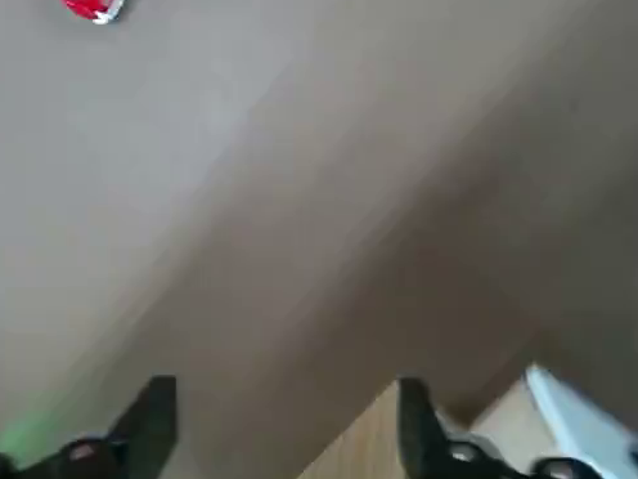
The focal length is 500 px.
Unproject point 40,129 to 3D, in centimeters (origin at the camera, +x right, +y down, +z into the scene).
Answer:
(-23.5, -9.3, 41.4)

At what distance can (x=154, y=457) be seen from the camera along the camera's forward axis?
12.9cm

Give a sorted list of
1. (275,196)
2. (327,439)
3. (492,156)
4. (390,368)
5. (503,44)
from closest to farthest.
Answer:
(503,44) → (492,156) → (275,196) → (390,368) → (327,439)

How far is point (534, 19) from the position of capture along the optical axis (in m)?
0.340

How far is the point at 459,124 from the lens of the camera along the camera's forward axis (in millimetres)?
369

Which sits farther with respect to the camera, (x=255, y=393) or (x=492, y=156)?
(x=255, y=393)

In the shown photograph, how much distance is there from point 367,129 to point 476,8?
11.2 centimetres

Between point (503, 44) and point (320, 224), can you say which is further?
point (320, 224)

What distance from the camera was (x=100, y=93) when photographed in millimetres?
398

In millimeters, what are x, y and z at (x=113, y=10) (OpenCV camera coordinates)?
(-153, -170, 366)

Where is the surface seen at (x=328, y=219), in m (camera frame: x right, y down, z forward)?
(0.008, -0.016, 0.406)

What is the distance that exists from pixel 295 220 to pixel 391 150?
96 mm

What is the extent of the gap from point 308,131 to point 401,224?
0.341 ft

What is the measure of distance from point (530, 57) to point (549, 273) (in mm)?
166

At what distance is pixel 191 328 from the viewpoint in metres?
0.457

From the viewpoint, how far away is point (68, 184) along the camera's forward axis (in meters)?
0.427

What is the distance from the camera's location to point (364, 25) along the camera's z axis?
13.98 inches

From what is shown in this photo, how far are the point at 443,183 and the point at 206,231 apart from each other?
19.8cm

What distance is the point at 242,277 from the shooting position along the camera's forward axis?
434 mm

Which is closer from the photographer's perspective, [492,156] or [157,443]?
[157,443]

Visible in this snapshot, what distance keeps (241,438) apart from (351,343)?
6.13 inches

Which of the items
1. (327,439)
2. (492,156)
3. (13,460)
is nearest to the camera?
(492,156)

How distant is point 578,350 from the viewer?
413mm
